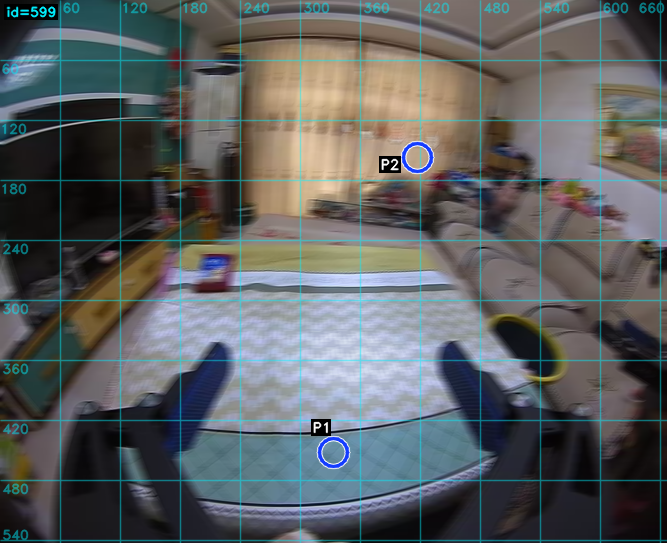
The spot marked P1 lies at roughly 21.3 cm from the camera.
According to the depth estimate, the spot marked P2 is 262.4 cm from the camera.
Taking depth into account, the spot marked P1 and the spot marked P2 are 298.5 cm apart.
